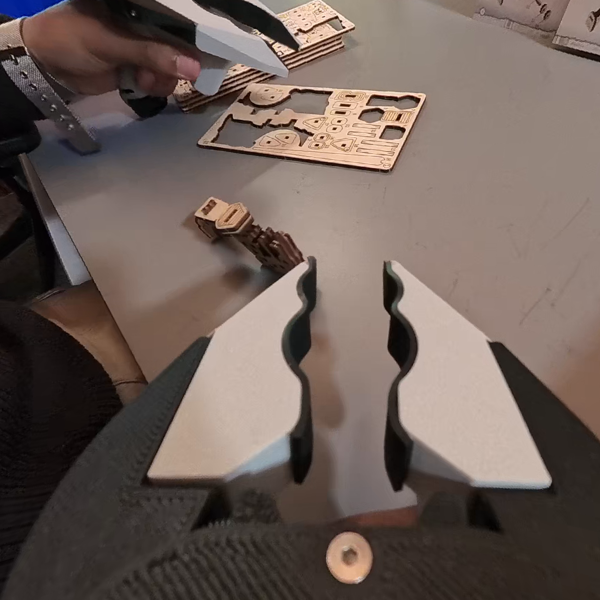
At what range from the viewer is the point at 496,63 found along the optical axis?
0.287 metres

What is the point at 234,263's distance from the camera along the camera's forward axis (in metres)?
0.241

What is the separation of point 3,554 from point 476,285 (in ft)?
0.780

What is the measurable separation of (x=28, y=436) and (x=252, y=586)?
20.9cm

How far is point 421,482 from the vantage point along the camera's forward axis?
0.230ft

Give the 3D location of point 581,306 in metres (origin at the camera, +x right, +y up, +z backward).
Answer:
(0.137, -0.003, -0.165)

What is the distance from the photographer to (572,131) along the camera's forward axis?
0.743 feet

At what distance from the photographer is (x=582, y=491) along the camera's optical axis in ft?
0.183

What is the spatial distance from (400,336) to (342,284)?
111 millimetres

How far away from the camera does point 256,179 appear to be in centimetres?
28.1

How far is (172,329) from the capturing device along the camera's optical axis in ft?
0.740

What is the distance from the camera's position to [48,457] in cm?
20.9

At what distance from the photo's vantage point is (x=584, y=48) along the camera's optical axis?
0.260 m

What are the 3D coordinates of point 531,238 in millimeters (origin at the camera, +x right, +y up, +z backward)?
(129, 34, -193)

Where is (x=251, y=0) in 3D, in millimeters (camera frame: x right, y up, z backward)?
(-33, 223, -286)
